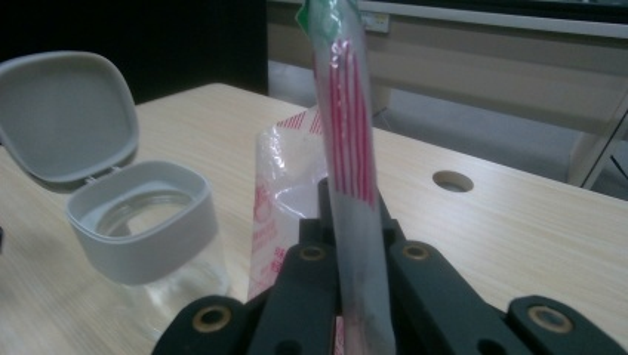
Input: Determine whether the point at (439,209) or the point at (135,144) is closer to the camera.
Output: The point at (135,144)
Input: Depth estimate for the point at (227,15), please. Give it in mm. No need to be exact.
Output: 1125 mm
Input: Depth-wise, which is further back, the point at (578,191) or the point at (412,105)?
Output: The point at (412,105)
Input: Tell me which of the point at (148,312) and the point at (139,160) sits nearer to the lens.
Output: The point at (148,312)
